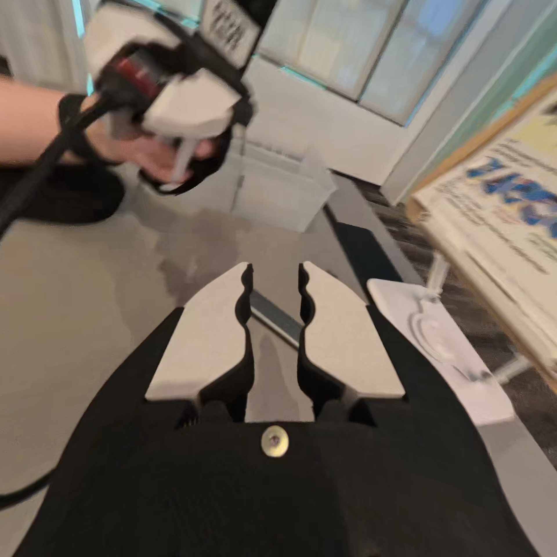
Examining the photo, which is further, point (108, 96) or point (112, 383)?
point (108, 96)

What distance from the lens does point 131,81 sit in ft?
0.302

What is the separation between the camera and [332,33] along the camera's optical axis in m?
2.127

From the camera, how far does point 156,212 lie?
1.095 feet

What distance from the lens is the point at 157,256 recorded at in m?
0.284

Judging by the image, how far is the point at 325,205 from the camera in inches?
21.77

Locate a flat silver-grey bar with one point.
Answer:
(275, 319)

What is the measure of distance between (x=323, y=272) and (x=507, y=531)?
90 millimetres

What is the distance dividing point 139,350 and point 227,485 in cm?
5.0

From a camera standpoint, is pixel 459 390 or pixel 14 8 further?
pixel 14 8

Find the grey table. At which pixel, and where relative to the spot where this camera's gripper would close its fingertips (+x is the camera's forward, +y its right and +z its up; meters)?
[75,301], offset (0.071, -0.187, -0.028)

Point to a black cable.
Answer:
(30, 186)

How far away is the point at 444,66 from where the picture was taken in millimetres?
2418

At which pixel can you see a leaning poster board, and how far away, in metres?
(497, 226), 0.249 metres

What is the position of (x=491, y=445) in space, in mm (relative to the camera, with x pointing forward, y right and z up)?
(280, 255, -200)

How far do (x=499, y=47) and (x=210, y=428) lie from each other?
3696 mm

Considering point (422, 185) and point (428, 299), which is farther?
point (428, 299)

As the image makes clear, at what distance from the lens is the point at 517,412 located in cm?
137.7

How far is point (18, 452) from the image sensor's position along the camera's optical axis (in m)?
0.147

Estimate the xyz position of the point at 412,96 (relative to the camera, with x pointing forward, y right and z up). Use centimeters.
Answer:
(263.6, 150.7, 205.0)

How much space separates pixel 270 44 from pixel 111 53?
2.855 metres
